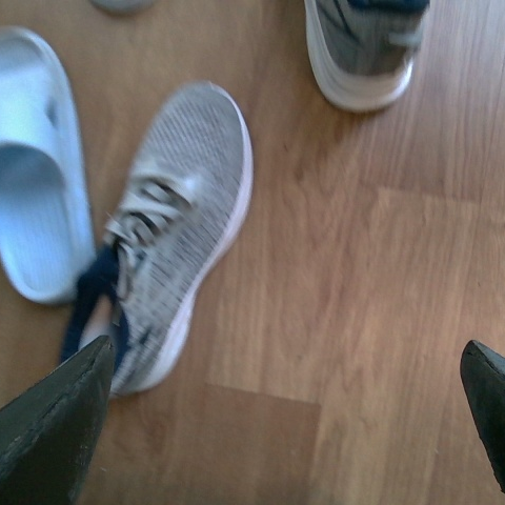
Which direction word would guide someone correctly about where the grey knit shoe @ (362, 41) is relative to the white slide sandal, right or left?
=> right
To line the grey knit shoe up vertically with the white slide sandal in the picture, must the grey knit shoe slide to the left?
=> yes
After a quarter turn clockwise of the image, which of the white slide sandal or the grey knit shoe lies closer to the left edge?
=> the white slide sandal
